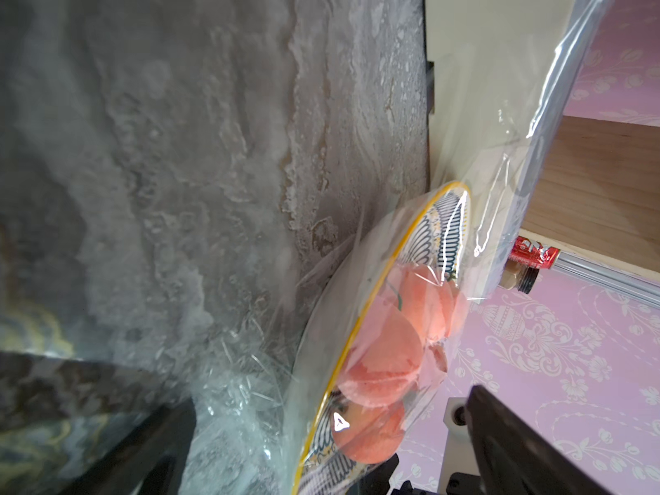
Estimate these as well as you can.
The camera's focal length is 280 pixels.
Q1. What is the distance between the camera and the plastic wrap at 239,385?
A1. About 117 mm.

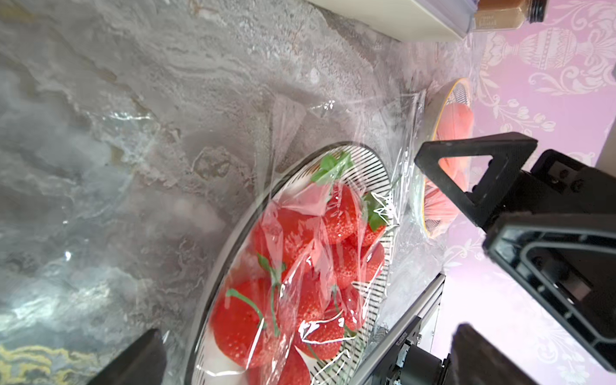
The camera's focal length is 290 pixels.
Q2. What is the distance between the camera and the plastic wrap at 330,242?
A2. About 186 mm.

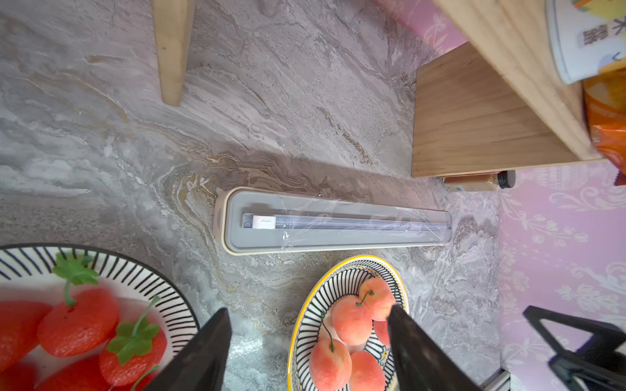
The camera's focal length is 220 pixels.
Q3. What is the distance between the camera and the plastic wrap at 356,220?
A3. About 243 mm.

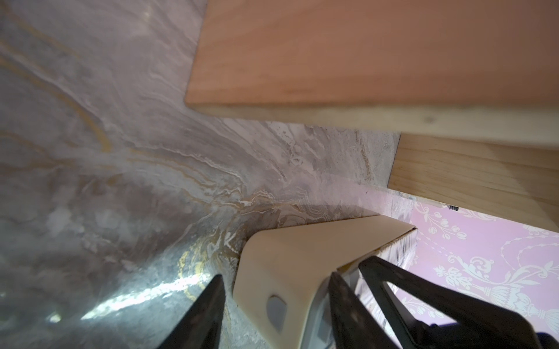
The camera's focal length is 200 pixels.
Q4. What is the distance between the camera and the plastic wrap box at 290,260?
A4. About 112 mm.

